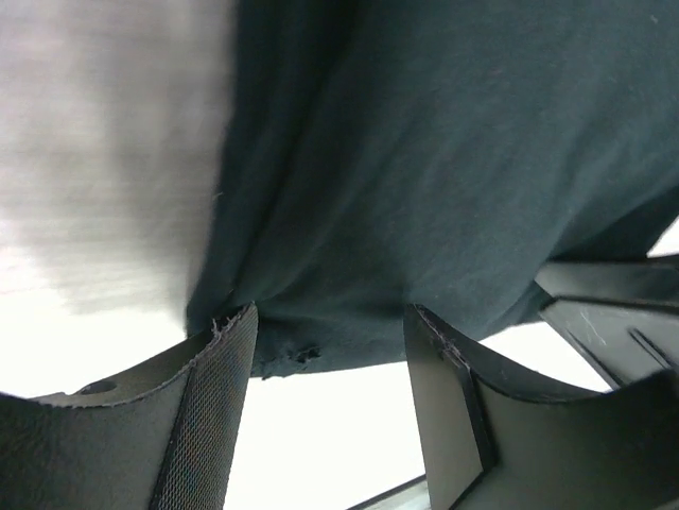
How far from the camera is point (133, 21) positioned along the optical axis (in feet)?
0.288

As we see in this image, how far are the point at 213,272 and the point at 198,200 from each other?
0.027 m

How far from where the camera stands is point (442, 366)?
97 mm

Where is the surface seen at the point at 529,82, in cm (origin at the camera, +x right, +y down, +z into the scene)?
(6.2, -5.7, 13.5)

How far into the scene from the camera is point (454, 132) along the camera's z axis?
13.5 centimetres

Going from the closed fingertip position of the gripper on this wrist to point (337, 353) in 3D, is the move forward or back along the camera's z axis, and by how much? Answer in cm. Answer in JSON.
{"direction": "forward", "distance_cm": 3.9}

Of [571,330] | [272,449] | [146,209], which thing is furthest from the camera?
[272,449]

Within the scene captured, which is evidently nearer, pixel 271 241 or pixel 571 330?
pixel 271 241

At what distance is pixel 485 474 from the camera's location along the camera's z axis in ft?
0.236

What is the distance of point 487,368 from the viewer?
85 millimetres

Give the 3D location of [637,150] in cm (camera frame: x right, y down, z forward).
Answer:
(13.0, -4.7, 18.0)

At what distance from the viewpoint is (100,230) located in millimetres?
112

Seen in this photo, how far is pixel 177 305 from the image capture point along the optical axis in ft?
0.461

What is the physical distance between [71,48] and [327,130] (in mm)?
61

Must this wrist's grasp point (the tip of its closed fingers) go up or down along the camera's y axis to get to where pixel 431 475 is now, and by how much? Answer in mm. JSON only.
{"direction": "down", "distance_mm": 39}

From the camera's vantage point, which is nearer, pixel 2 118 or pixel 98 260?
pixel 2 118

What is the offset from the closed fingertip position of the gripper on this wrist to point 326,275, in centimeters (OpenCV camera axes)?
(-0.2, -1.2, 0.1)

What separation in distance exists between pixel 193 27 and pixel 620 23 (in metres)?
0.133

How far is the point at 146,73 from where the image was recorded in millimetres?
95

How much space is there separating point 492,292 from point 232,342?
131 millimetres

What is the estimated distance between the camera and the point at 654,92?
0.162 m

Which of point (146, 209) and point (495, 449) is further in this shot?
point (146, 209)

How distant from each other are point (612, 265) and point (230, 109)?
0.621 feet

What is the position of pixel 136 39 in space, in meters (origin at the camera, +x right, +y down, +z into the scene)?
(-0.045, -0.047, 0.090)

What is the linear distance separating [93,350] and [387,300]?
4.26 inches

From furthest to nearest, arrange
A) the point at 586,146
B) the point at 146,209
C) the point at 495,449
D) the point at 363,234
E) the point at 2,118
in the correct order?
the point at 586,146 > the point at 363,234 > the point at 146,209 > the point at 2,118 > the point at 495,449

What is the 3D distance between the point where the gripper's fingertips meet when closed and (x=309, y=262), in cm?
1.9
